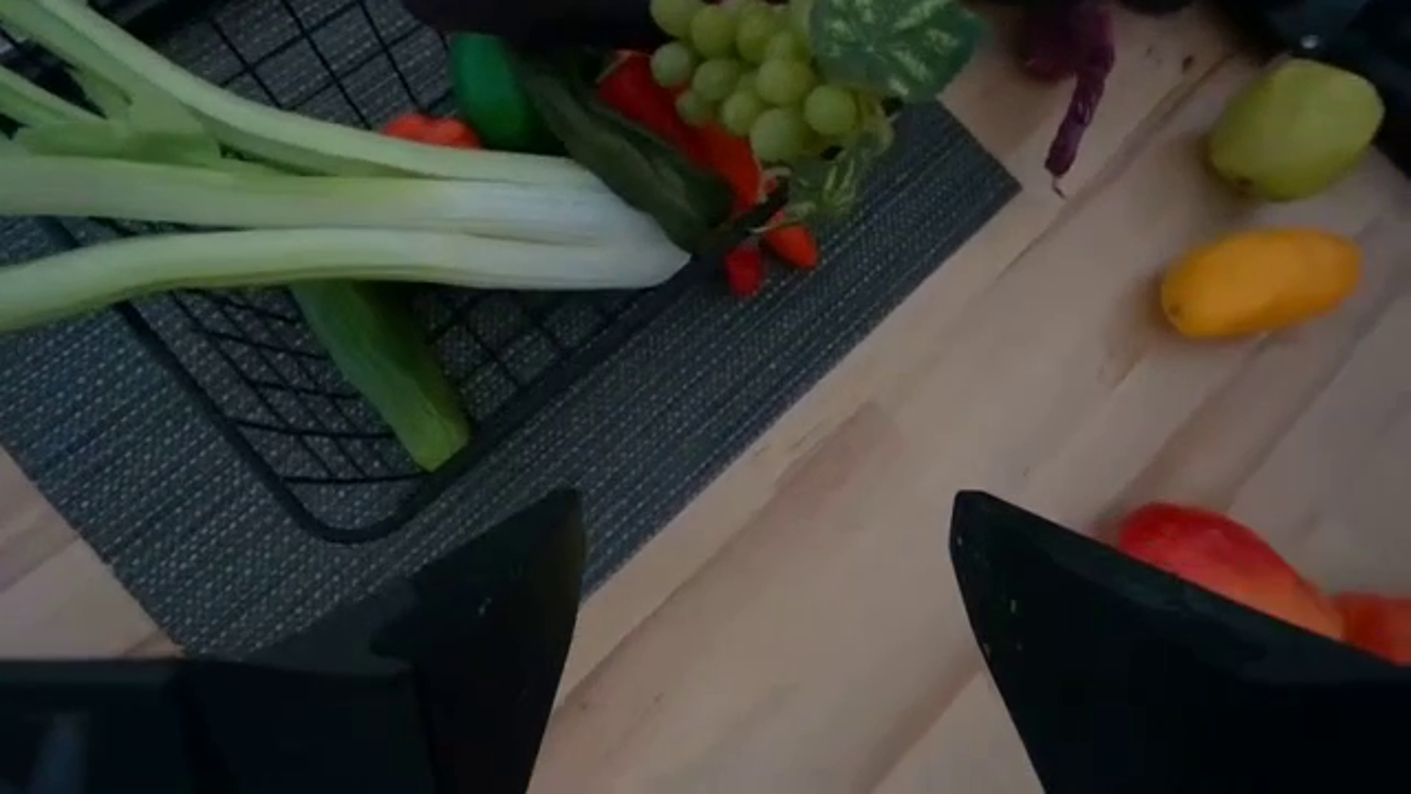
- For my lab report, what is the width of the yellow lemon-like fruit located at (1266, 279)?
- 5.4 cm
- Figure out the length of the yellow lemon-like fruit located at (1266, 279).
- 10.7 cm
